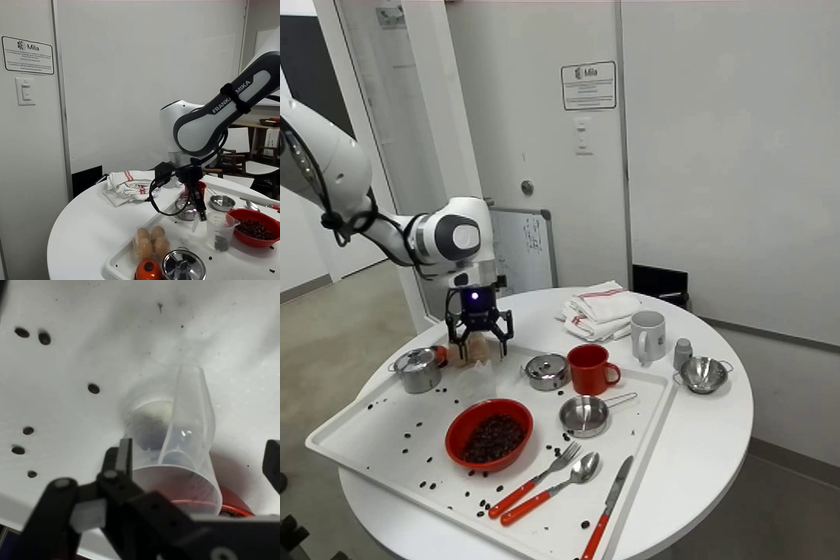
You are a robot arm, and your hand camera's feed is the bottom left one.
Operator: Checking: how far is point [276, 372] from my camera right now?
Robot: 23 cm.
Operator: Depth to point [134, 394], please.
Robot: 25 cm.
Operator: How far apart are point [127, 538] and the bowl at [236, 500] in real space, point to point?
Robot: 20 cm.
